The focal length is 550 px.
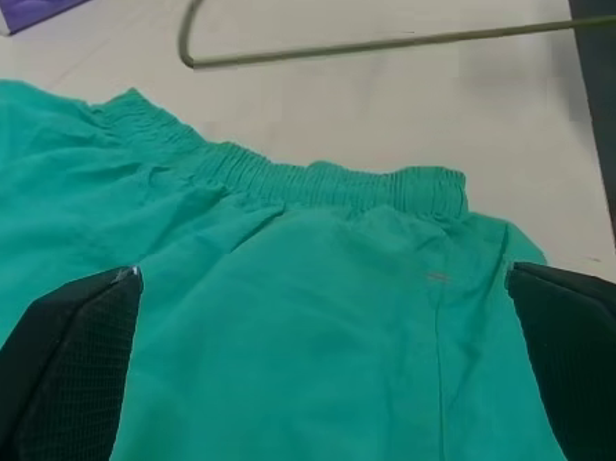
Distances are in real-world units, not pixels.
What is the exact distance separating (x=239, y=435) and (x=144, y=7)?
0.473m

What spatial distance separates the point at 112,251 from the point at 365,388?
0.125 m

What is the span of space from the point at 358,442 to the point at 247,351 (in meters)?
0.048

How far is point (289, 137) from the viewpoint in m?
0.319

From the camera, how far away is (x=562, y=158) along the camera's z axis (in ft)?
0.980

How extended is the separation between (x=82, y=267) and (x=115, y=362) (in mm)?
154

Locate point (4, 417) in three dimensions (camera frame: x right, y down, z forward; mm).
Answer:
(-34, 21, 58)

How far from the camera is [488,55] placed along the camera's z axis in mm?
400

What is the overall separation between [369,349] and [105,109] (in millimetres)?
238

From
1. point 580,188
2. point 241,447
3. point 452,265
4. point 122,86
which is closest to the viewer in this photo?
point 241,447

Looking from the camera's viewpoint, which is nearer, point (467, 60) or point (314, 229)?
point (314, 229)

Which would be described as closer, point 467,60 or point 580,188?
point 580,188

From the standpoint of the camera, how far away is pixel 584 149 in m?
0.304

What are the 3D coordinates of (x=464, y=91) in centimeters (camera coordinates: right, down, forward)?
(10.1, -9.0, 35.8)

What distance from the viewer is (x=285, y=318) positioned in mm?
198

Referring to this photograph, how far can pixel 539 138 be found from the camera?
12.36 inches

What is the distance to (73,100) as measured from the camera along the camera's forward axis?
0.337 m

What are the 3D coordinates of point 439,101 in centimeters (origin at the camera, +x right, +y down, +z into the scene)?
(8.3, -8.2, 34.9)

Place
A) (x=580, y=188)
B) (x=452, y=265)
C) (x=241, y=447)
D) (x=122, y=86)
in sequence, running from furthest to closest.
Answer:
(x=122, y=86)
(x=580, y=188)
(x=452, y=265)
(x=241, y=447)

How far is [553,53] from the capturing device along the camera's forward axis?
404 mm

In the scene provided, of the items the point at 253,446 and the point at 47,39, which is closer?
the point at 253,446

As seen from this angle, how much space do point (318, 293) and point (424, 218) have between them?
0.206 ft

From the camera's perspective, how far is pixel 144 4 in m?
0.522
